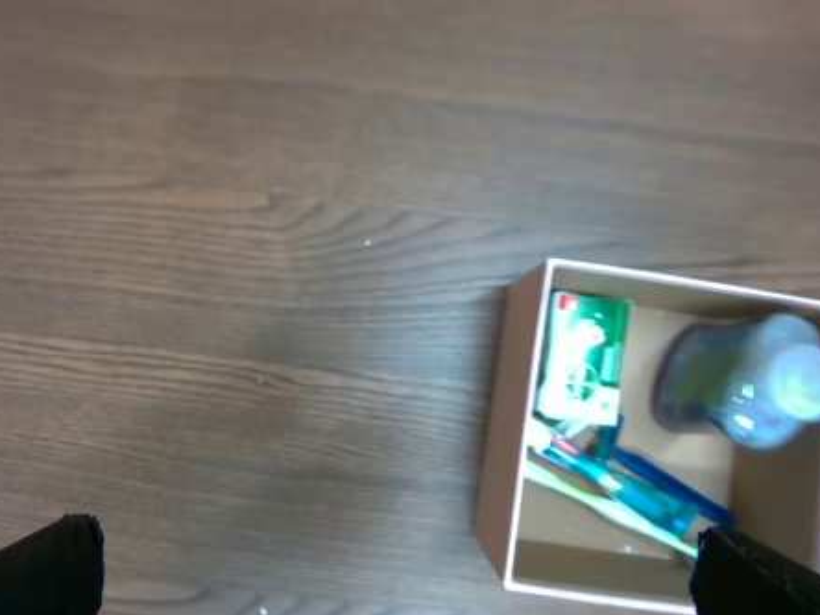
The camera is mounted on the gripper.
### What's the along-axis gap between the gripper tips and the bottle at <754, 379> (mm)? A rough figure will do. Digits only.
217

### Is the bottle at <754, 379> further left than the gripper is? Write 1 for yes and 0 for no.
0

